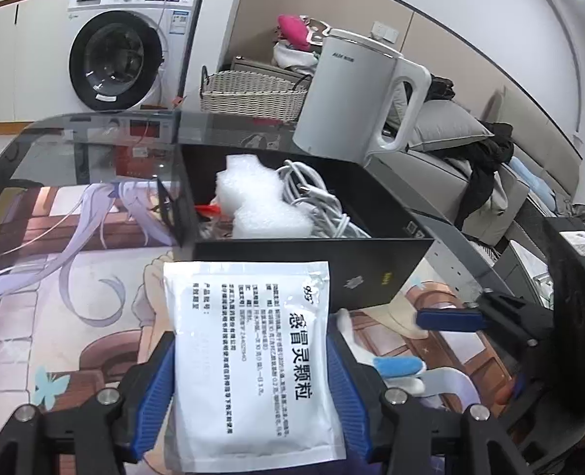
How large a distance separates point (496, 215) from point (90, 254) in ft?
6.334

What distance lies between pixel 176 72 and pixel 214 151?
1.186 metres

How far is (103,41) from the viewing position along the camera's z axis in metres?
0.927

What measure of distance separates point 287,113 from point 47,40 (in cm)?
126.9

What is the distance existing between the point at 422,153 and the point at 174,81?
1.191 meters

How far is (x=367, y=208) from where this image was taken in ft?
0.913

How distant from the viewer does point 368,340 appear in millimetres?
213

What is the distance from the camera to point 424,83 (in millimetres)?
392

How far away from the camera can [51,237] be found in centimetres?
18.8

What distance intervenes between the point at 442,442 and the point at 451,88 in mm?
1796

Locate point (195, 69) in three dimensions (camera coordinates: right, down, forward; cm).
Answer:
(-40.1, -75.4, 112.7)

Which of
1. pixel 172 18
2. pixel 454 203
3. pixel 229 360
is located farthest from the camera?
pixel 454 203

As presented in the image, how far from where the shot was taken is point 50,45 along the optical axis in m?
0.875

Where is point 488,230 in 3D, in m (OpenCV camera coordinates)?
(1.241, -0.069, 1.598)

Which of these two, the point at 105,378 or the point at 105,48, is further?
the point at 105,48

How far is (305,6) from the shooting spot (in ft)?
4.618

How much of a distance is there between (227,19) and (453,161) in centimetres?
126.8

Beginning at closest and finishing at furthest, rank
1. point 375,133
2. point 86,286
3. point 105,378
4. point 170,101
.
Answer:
point 105,378 < point 86,286 < point 375,133 < point 170,101

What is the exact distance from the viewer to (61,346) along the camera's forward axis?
0.129m

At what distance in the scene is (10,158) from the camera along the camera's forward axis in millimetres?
266

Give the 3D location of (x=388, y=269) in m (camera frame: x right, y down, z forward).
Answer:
(0.071, 0.023, 0.212)

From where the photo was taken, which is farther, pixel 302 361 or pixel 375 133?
pixel 375 133

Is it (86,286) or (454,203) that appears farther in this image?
(454,203)
